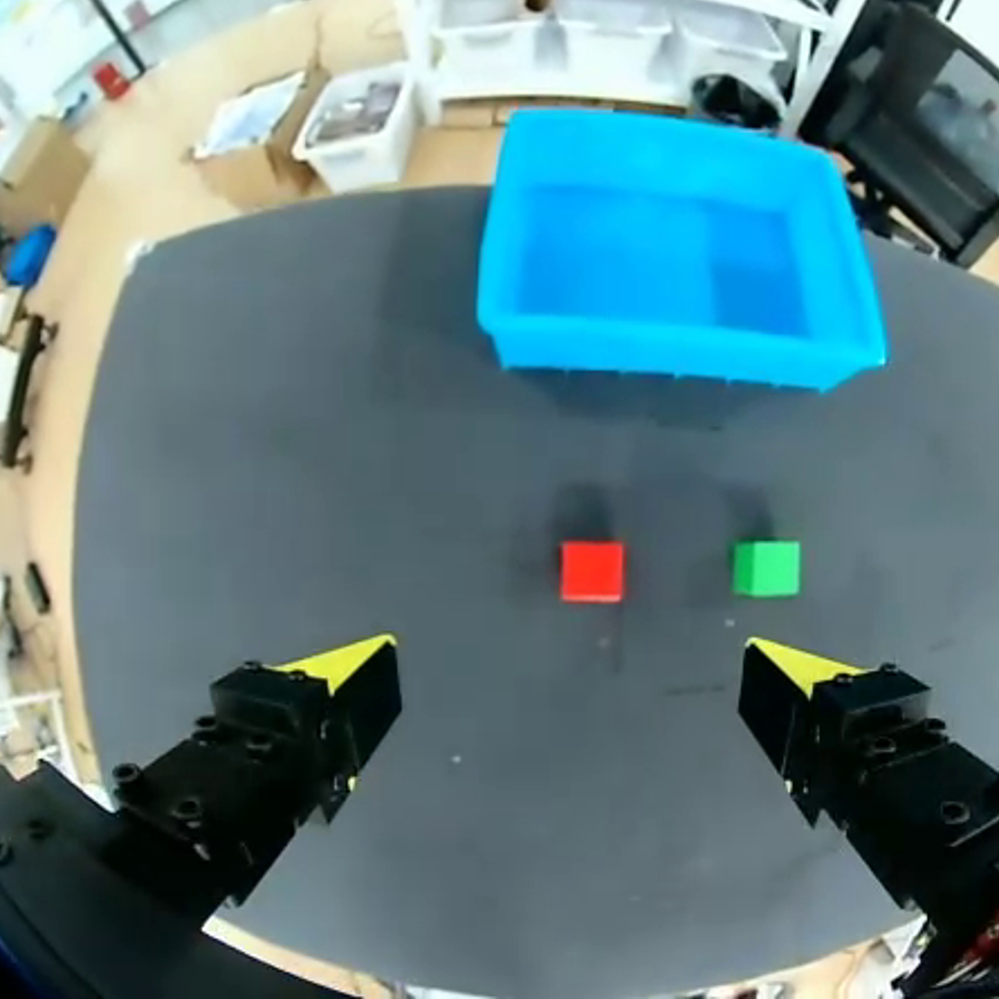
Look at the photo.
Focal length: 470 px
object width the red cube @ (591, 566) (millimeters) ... 31
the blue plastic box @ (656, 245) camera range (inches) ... 11.9
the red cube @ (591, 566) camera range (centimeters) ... 24.2
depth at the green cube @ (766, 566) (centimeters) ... 24.5
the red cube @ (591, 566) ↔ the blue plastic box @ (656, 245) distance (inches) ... 8.7
